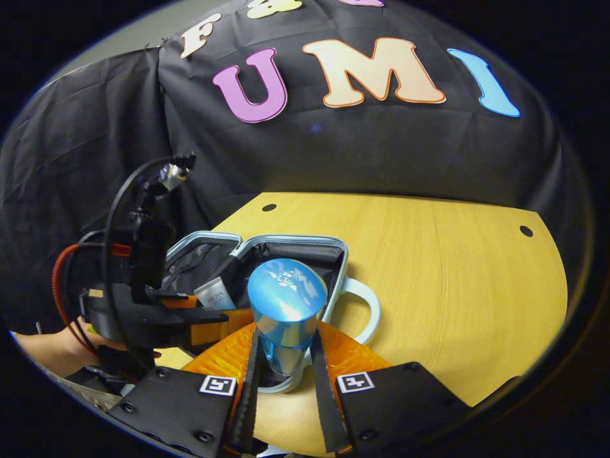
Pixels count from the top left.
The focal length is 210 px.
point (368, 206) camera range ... 24 inches.
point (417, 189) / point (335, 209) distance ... 11 inches.
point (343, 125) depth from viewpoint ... 22 inches.
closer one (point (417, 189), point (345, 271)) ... Point (345, 271).
